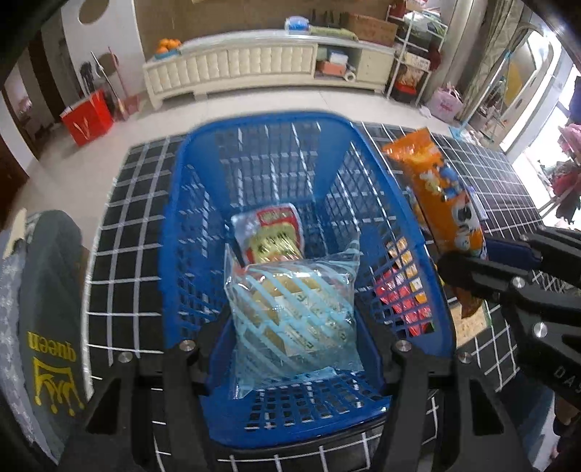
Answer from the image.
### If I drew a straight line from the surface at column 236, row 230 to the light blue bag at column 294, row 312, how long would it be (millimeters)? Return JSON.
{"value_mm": 198}

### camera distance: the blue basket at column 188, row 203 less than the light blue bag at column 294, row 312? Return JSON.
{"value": false}

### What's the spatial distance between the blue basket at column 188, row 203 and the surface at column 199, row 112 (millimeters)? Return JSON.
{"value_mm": 1340}

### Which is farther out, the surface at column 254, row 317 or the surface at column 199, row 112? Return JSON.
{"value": "surface at column 199, row 112"}

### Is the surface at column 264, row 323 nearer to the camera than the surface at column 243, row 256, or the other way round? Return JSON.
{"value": "surface at column 264, row 323"}

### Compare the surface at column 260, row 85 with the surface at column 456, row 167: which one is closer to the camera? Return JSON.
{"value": "surface at column 456, row 167"}

